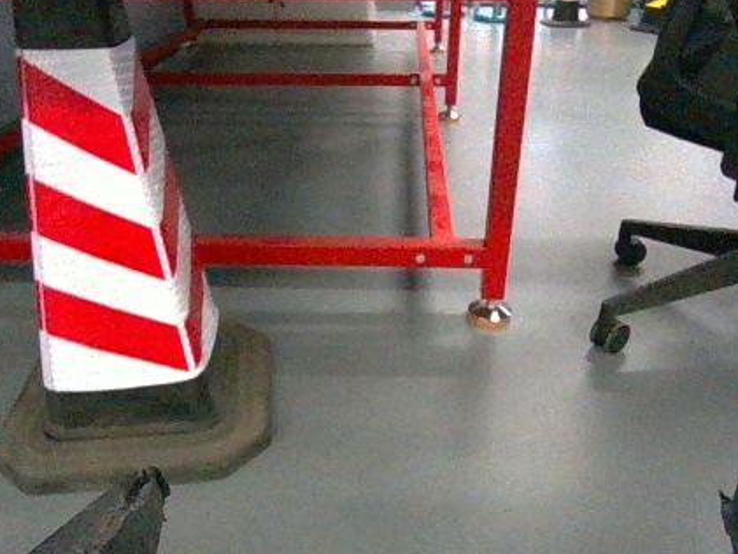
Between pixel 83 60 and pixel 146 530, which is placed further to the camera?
pixel 83 60

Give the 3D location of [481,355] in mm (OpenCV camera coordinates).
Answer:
(186, 132, 1165)

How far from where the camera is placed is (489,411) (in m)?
1.033

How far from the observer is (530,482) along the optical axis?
901 mm

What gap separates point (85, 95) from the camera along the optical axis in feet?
2.602

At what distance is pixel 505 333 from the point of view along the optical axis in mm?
1222

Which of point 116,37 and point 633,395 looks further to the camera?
point 633,395

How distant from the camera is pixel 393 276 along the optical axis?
55.98 inches

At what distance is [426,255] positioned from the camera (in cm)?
119.8

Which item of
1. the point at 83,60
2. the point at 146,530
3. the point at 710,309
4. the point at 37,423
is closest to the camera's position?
the point at 146,530

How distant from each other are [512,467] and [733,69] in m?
0.627

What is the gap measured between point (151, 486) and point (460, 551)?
776 millimetres

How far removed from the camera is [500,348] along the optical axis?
1187 millimetres

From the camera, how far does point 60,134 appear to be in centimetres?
80.3

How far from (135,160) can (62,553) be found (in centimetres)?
79.7

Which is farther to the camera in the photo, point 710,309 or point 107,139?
point 710,309

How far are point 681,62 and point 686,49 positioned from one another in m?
0.021

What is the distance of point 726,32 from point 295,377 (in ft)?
2.629

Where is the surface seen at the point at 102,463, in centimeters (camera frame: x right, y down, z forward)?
(-34.1, 24.0, 88.6)

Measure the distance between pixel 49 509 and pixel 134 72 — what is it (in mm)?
542

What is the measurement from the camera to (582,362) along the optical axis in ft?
3.761

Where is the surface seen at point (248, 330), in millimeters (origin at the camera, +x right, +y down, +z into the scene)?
(-202, 91, 1176)

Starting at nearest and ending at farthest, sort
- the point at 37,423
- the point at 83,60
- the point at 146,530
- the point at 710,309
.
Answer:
the point at 146,530 → the point at 83,60 → the point at 37,423 → the point at 710,309
